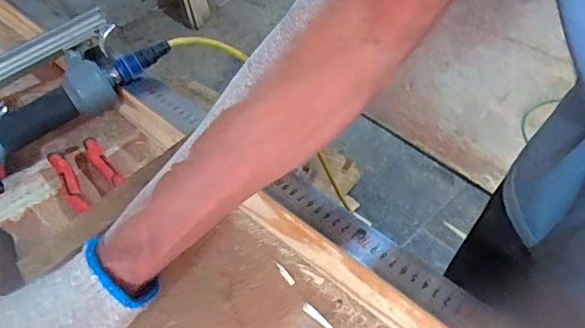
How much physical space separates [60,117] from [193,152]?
0.864 ft

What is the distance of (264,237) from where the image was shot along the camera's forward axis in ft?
1.548

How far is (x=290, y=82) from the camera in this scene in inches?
12.73

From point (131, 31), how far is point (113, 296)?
195.8 centimetres

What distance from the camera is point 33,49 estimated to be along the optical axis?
1.810 feet

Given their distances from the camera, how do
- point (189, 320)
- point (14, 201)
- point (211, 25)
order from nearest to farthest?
1. point (189, 320)
2. point (14, 201)
3. point (211, 25)

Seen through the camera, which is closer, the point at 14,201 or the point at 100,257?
the point at 100,257

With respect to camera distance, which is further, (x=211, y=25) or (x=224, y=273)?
(x=211, y=25)

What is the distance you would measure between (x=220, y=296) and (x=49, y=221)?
192mm

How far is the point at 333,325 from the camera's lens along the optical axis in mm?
412

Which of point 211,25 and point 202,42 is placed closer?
point 202,42

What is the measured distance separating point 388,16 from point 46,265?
0.340 m

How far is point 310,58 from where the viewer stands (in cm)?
32.1

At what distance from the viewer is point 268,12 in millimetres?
2304

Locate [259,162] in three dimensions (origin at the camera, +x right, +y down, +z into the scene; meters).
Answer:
(-0.023, -0.001, 0.335)

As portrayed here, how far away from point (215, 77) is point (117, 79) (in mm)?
1558

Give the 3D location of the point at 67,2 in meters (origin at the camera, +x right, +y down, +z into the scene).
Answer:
(-0.913, -0.658, 1.962)

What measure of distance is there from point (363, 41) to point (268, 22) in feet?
6.812

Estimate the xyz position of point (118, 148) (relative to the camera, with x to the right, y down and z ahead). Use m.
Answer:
(-0.199, -0.017, 0.553)

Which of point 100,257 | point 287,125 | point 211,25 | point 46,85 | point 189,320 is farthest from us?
point 211,25

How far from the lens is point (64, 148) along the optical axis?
0.542 metres

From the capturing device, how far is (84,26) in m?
0.562

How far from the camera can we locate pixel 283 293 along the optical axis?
43.9cm
